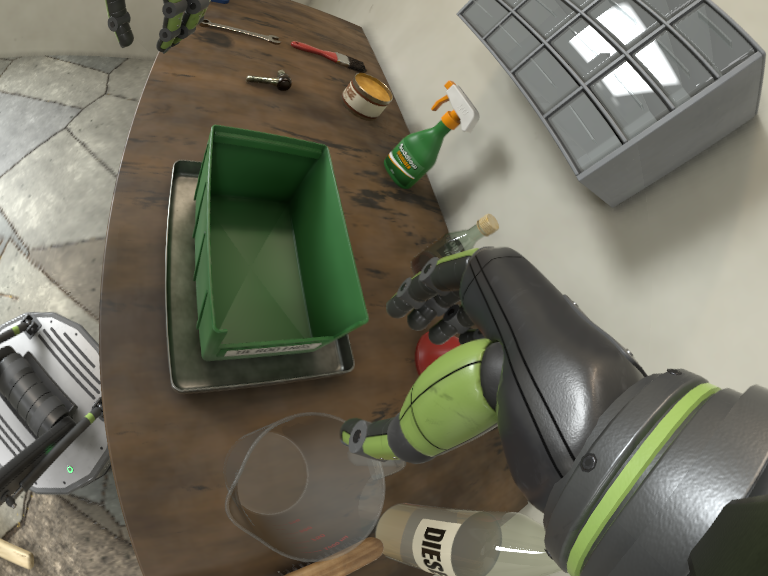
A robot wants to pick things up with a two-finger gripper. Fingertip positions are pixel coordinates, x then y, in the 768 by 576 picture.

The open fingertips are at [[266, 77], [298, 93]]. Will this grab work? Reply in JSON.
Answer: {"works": true}

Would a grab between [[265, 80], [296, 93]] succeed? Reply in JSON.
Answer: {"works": false, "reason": "slips"}

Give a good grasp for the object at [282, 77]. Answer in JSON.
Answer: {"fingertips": [[270, 76], [292, 96]]}

